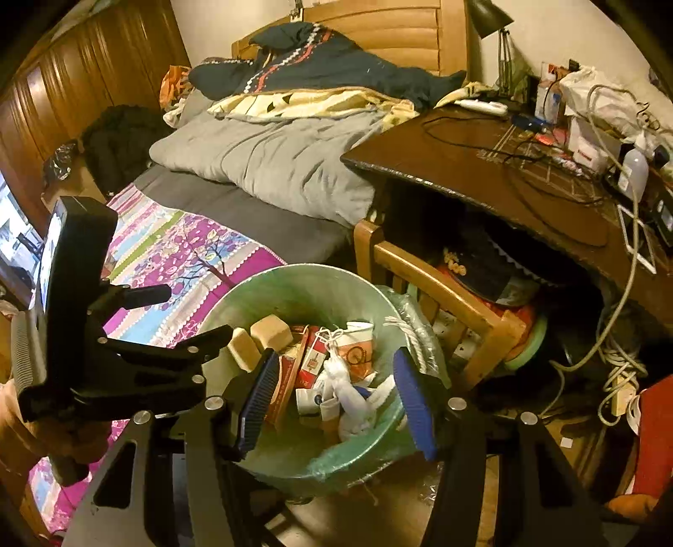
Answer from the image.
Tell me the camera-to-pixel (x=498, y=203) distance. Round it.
27cm.
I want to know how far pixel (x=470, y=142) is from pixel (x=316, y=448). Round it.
54cm.
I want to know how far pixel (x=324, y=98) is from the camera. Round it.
59cm.
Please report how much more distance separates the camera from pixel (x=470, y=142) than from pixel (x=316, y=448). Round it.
11cm.
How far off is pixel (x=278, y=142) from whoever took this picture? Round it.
49cm.
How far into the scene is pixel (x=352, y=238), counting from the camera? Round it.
45cm.
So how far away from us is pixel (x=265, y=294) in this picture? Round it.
33cm.
